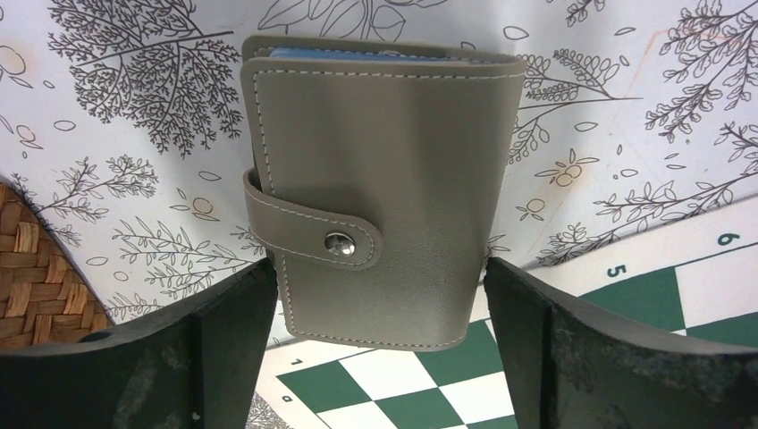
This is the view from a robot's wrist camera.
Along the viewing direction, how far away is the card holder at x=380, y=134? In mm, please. 104 mm.
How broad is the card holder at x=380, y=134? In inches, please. 3.1 in.
